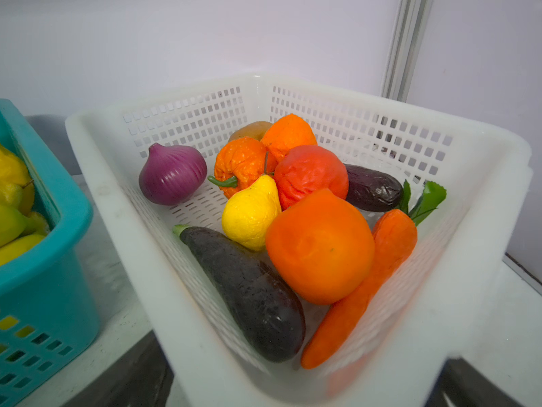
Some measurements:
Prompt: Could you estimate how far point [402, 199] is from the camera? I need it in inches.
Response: Roughly 8.2 inches from the viewpoint.

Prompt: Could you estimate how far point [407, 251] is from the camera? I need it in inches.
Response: Roughly 5.9 inches from the viewpoint.

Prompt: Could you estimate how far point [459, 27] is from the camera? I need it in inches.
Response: Roughly 10.9 inches from the viewpoint.

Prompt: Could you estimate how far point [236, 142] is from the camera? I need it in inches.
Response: Roughly 9.3 inches from the viewpoint.

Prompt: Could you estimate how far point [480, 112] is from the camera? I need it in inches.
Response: Roughly 10.5 inches from the viewpoint.

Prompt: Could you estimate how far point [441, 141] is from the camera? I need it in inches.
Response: Roughly 8.1 inches from the viewpoint.

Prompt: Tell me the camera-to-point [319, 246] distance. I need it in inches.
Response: Depth: 4.9 inches.

